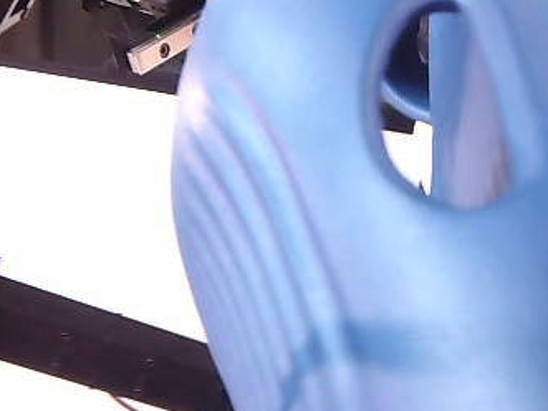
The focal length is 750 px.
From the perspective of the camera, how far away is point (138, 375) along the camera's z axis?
0.526 meters

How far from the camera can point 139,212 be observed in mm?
1076

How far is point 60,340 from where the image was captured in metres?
0.505

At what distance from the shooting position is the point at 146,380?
530mm

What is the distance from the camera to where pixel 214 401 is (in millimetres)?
546
